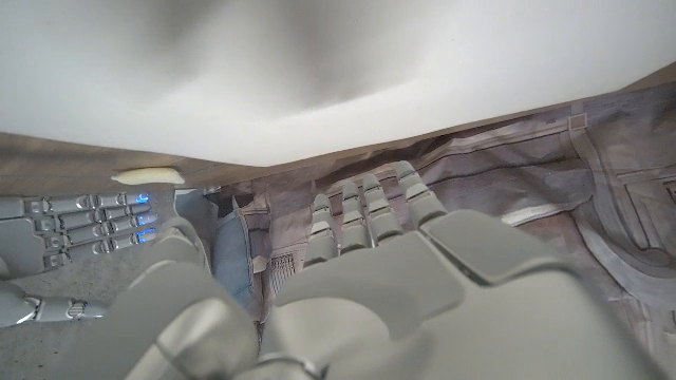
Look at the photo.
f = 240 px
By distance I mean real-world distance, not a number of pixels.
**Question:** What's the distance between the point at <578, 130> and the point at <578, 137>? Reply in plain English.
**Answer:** It comes to 1.3 cm.

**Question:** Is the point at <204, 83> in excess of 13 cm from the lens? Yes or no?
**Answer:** yes

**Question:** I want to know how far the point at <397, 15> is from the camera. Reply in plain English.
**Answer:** Roughly 13.7 cm from the viewpoint.

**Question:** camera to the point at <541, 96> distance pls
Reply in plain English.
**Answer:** It's roughly 31.3 cm from the lens.

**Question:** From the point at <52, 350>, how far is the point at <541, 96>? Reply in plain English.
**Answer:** Around 114.5 cm, point to point.

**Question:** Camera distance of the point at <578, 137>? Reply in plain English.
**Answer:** Roughly 43.2 cm from the viewpoint.

